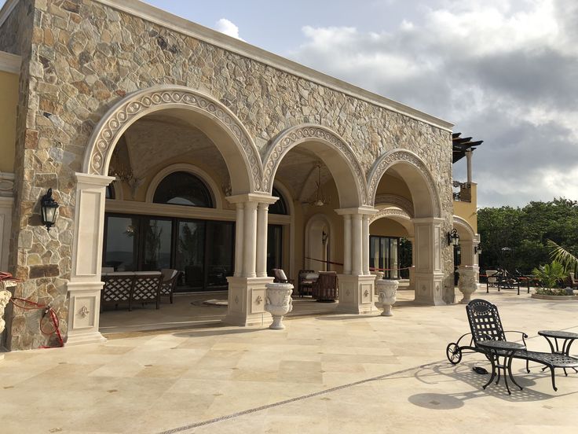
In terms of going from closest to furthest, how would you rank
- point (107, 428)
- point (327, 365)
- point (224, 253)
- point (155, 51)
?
point (107, 428), point (327, 365), point (155, 51), point (224, 253)

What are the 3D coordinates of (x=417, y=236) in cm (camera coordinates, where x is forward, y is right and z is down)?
(1328, 385, 58)

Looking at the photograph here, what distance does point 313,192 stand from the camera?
1609 cm

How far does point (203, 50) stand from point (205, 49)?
7 centimetres

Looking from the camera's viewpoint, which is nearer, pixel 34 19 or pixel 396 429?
pixel 396 429

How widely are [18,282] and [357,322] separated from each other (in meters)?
6.16

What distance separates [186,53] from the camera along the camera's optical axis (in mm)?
8000

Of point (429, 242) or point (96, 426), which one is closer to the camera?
point (96, 426)

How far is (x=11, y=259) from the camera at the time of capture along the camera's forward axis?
20.6 feet

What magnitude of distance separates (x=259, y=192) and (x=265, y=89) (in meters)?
2.17

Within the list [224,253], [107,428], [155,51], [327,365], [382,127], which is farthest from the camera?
[224,253]

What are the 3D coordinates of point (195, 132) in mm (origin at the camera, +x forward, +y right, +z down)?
(11828, -2504, -2253)

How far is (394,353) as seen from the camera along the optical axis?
6.37 meters

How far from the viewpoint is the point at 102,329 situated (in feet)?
25.2

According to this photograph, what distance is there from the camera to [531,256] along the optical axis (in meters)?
27.6

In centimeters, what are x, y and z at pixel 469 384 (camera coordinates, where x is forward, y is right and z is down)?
(491, 199, 185)

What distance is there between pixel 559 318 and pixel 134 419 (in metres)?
10.5

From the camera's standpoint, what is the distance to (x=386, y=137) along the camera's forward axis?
11.8m

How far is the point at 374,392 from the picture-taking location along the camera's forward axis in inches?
179

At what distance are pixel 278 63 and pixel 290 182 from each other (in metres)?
6.65

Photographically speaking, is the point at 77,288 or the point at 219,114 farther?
the point at 219,114

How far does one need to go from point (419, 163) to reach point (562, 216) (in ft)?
77.9

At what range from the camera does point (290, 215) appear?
629 inches
